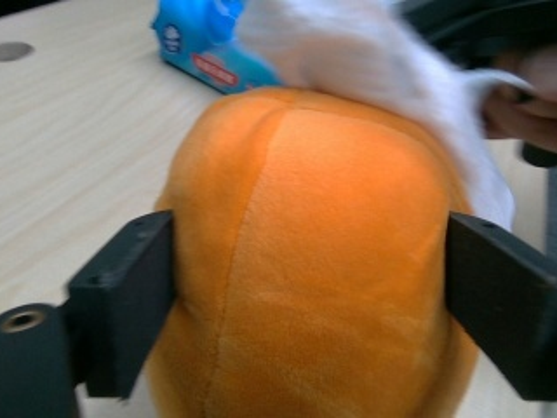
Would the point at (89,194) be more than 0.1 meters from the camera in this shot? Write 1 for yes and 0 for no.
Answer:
1
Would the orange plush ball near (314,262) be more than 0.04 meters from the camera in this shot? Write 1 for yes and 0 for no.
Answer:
1
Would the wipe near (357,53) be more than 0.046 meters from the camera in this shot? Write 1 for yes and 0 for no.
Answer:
1
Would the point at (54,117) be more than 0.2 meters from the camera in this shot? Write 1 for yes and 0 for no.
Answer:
1
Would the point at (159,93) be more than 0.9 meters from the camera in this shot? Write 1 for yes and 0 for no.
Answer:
0
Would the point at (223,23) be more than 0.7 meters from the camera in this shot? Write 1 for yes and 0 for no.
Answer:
0
